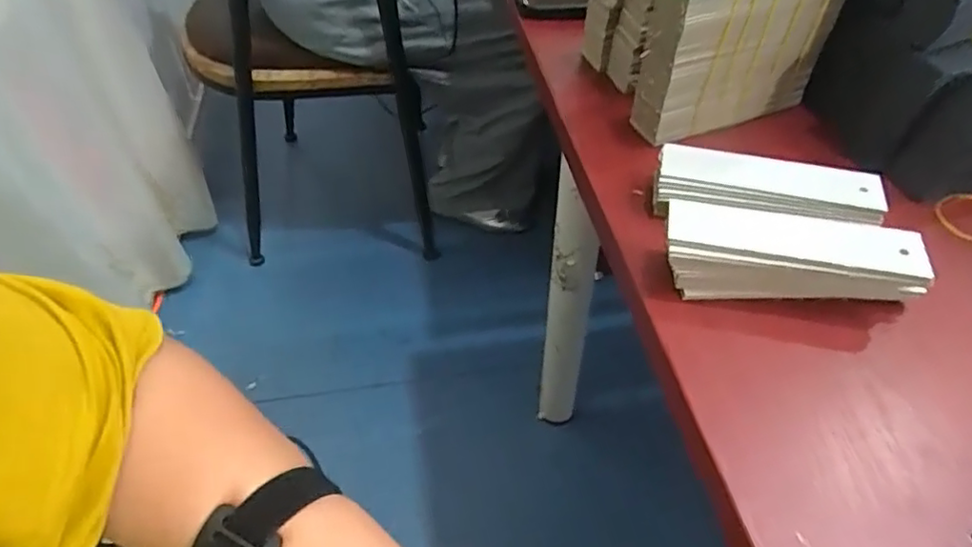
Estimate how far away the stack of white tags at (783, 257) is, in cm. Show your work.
Edges: (667, 248), (927, 252)
True span ≈ 14.0 cm
Span in the image = √((927 - 667)² + (252 - 248)²) = 260 px
Focal length ≈ 610 px
Distance = focal length × true span / span in the image = 610 × 14.0 / 260 = 32.8 cm
